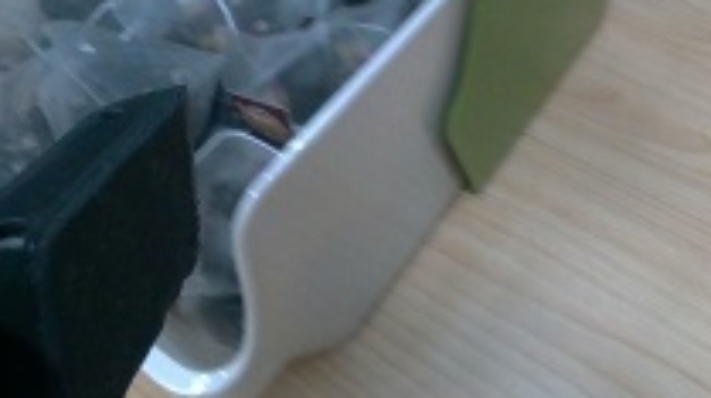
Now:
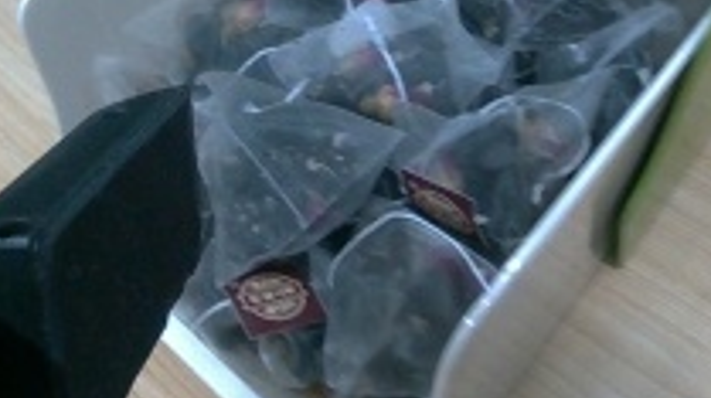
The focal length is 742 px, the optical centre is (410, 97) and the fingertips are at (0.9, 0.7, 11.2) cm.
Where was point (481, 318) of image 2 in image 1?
[265, 190]
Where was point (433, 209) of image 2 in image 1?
[259, 125]
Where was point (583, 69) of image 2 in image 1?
out of view
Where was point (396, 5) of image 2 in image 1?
out of view
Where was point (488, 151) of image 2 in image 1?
[302, 69]
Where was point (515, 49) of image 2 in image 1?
out of view
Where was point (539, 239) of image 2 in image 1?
[323, 124]
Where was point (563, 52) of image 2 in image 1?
out of view
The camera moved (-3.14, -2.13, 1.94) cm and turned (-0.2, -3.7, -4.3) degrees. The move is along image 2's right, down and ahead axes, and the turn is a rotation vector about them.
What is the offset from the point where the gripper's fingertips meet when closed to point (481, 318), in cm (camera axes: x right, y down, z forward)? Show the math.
Match in image 1: (265, 190)
Lens distortion: small
Corrected for the turn = (265, 190) rotated by (0.2, 3.7, 4.3) degrees = (308, 177)
Shift in x = 308 - 481 = -173 px
Pixels from centre = 308 - 410 = -102 px
Depth = (focal length * move right - pixels from centre * move ahead) / shift = (742 * (-3.14) - (-102) * 1.94) / (-173) = (-2329.88 - (-197.88)) / (-173) = -2132 / (-173) = 12.3 cm
Right of the camera = (x - centre x) * depth / focal length = (481 - 410) * 12.3 / 742 = 1.2 cm
Down from the camera = (y - centre y) * depth / focal length = (318 - 97) * 12.3 / 742 = 3.7 cm
Offset = (right, down, depth) - fingertips = (1.2, 3.7, 12.3) - (0.9, 0.7, 11.2) = (0.3, 3.0, 1.1) cm
Between the fingers? no
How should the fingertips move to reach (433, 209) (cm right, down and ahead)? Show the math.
Match in image 1: (259, 125)
Lens distortion: small
Corrected for the turn = (259, 125) rotated by (0.2, 3.7, 4.3) degrees = (307, 113)
Shift in x = 307 - 433 = -126 px
Pixels from centre = 307 - 410 = -103 px
Depth = (focal length * move right - pixels from centre * move ahead) / shift = (742 * (-3.14) - (-103) * 1.94) / (-126) = (-2329.88 - (-199.82)) / (-126) = -2130.06 / (-126) = 16.9 cm
Right of the camera = (x - centre x) * depth / focal length = (433 - 410) * 16.9 / 742 = 0.5 cm
Down from the camera = (y - centre y) * depth / focal length = (209 - 97) * 16.9 / 742 = 2.6 cm
Offset = (right, down, depth) - fingertips = (0.5, 2.6, 16.9) - (0.9, 0.7, 11.2) = (-0.4, 1.9, 5.7) cm
Between the fingers? no
